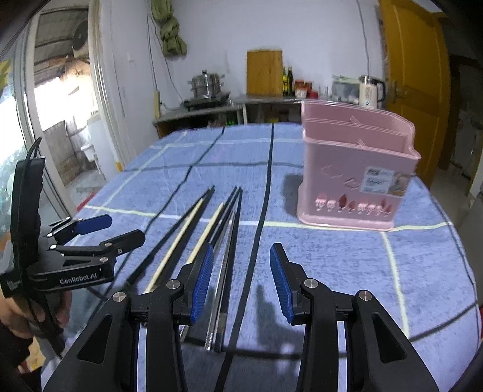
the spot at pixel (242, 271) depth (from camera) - 19 centimeters.
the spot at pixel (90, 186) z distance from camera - 195 centimeters.
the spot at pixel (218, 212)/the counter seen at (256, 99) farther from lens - The counter seen at (256, 99).
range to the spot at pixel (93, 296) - 16 centimeters.
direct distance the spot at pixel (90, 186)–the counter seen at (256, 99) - 237 centimeters.
